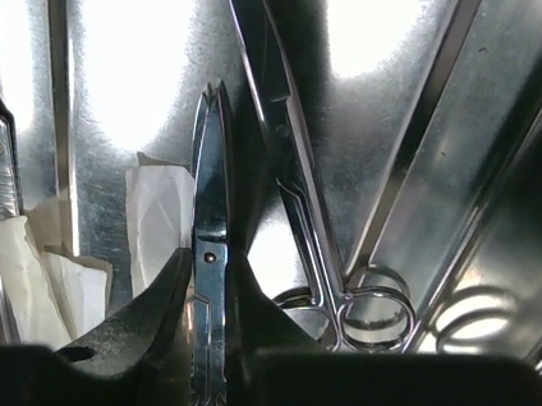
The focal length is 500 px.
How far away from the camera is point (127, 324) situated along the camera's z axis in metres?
0.087

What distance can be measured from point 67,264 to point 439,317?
0.394 feet

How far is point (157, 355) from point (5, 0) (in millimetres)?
91

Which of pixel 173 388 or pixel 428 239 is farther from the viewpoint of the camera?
pixel 428 239

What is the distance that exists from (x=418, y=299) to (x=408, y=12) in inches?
3.52

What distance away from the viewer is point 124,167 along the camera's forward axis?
136 millimetres

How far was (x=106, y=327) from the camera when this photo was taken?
87 mm

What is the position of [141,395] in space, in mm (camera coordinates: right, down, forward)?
(-12, 18, 47)

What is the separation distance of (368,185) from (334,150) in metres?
0.015

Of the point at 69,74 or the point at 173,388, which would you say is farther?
the point at 69,74

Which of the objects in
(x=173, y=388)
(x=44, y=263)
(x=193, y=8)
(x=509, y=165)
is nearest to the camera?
(x=173, y=388)

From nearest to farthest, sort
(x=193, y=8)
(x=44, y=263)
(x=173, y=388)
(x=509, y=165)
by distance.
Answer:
(x=173, y=388) → (x=193, y=8) → (x=509, y=165) → (x=44, y=263)

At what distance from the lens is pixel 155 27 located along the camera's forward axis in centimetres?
11.4

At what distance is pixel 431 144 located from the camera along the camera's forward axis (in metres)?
0.130

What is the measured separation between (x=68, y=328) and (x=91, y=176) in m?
0.063

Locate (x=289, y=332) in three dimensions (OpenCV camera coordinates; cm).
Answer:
(0.3, 2.2, 8.7)

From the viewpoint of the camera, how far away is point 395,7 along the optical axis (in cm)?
11.1

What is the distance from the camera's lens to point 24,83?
12.2cm

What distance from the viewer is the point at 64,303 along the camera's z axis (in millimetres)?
162

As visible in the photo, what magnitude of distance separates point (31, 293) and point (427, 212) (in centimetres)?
12.7

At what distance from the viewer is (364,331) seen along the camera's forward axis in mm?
170

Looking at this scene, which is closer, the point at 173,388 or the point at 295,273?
the point at 173,388

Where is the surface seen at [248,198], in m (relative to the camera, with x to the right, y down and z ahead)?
(-0.006, -0.001, 0.139)
